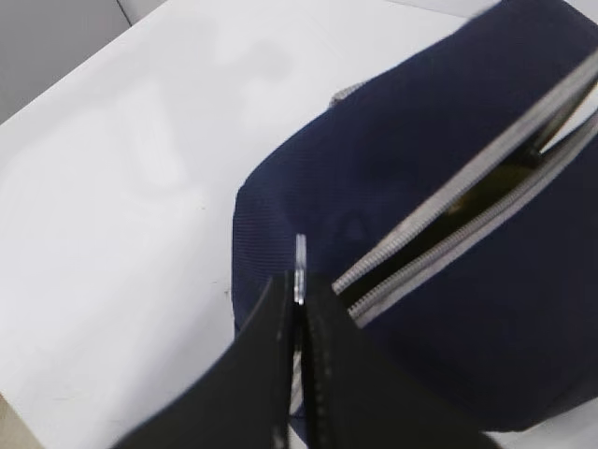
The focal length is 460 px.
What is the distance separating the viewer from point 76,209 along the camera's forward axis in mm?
496

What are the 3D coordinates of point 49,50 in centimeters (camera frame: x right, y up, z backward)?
(-40.3, 25.1, -73.9)

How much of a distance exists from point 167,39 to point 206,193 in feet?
0.99

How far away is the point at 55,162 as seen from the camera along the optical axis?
0.55m

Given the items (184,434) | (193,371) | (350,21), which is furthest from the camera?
(350,21)

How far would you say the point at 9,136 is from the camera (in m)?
0.60

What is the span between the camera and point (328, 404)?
0.215 feet

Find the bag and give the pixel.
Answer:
(374, 160)

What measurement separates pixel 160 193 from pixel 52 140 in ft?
0.65

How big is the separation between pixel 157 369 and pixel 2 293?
0.653ft

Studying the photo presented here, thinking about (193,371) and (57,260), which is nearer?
(193,371)

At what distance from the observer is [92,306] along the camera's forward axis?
421 millimetres

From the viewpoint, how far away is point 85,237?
470 mm

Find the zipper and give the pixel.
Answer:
(433, 206)

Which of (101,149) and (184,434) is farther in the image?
(101,149)

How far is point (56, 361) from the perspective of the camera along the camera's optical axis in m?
0.40

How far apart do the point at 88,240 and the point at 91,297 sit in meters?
0.07

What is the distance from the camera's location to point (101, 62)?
65.5 cm

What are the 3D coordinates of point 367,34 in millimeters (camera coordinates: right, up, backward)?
(82, 213, -566)
